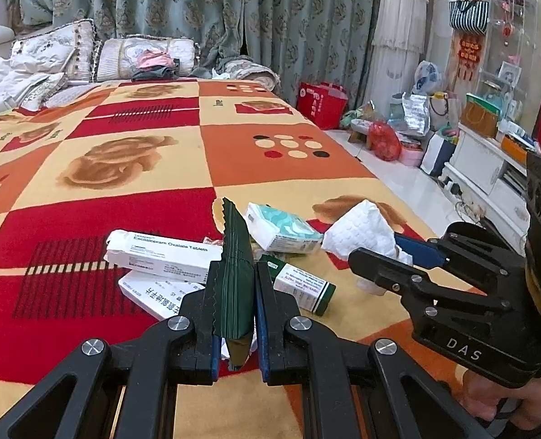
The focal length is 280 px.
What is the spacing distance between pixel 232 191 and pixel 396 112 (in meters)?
2.13

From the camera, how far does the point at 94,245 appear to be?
10.31 inches

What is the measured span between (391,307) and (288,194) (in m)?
0.21

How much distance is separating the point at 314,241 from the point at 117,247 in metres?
0.19

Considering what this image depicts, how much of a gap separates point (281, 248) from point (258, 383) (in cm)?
12.5

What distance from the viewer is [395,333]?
0.23m

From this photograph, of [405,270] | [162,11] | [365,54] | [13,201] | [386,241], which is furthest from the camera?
[365,54]

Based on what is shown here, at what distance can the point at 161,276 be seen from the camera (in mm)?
228

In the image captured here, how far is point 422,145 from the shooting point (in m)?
1.95

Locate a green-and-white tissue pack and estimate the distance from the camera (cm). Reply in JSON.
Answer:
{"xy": [279, 229], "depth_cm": 26.1}

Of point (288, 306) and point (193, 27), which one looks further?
point (193, 27)

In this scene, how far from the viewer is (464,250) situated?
169 mm

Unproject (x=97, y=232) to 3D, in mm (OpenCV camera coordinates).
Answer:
(-199, 17, 279)

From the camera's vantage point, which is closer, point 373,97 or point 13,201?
point 13,201

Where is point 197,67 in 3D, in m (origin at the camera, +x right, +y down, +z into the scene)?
(-0.409, -0.890, 1.417)

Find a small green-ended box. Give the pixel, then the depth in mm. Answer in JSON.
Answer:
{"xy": [304, 283], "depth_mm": 246}

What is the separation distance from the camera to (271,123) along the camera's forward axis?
2.107 feet

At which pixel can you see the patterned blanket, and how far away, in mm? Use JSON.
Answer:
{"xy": [60, 161], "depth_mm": 388}

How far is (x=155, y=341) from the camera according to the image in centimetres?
6.7

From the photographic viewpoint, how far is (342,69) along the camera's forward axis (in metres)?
2.22

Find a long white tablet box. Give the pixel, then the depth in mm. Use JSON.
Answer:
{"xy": [159, 254], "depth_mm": 215}

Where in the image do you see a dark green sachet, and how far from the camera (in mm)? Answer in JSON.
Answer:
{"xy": [236, 270], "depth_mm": 102}
